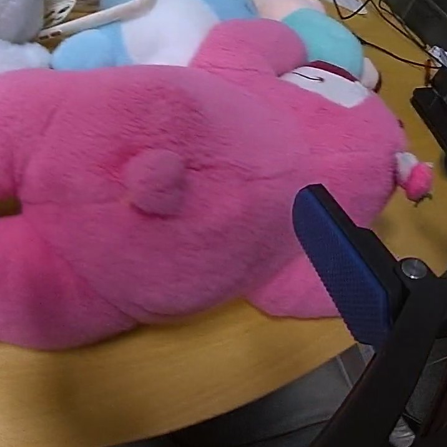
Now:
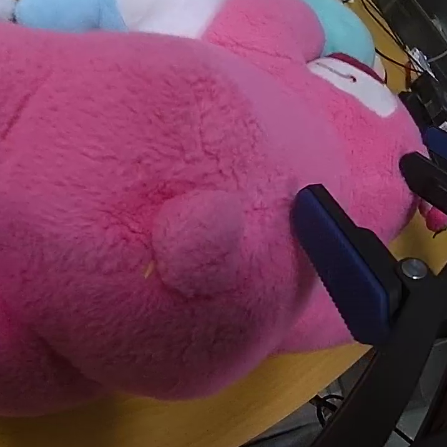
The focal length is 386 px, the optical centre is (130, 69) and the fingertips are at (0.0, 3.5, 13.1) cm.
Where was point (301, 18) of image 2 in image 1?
[274, 38]
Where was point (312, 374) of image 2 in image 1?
[322, 340]
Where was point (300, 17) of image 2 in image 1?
[273, 38]
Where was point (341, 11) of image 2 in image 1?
[328, 26]
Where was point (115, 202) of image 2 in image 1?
[104, 160]
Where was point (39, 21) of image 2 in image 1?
[69, 66]
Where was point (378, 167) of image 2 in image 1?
[338, 145]
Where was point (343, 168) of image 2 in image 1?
[300, 147]
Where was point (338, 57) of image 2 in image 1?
[314, 65]
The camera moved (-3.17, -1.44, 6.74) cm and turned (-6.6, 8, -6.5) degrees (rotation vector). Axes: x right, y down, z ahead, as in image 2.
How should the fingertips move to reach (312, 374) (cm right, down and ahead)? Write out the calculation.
In image 1: (322, 340)
Lens distortion: too large to triangulate
Depth ≈ 16.7 cm
Right of the camera ≈ 11.6 cm
Down from the camera ≈ 19.4 cm
Offset = (right, down, depth) - fingertips = (11.6, 19.4, 16.7) - (0.0, 3.5, 13.1) = (11.6, 15.9, 3.6) cm
Would closing now pinch that exact spot? no
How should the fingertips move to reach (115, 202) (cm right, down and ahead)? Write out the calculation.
In image 1: (104, 160)
Lens distortion: small
With the camera's turn undone = (104, 160) rotated by (6.6, -8, 6.5) degrees = (42, 109)
Parallax in y = 109 - 202 = -93 px
Pixels from centre = 109 - 69 = 40 px
Depth = (focal length * move down - pixels from centre * move ahead) / parallax = (386 * (-1.44) - 40 * 6.74) / (-93) = (-555.84 - 269.6) / (-93) = -825.44 / (-93) = 8.9 cm
Right of the camera ≈ -0.4 cm
Down from the camera ≈ 3.2 cm
Offset = (right, down, depth) - fingertips = (-0.4, 3.2, 8.9) - (0.0, 3.5, 13.1) = (-0.4, -0.3, -4.2) cm
Would closing now pinch that exact spot? maybe
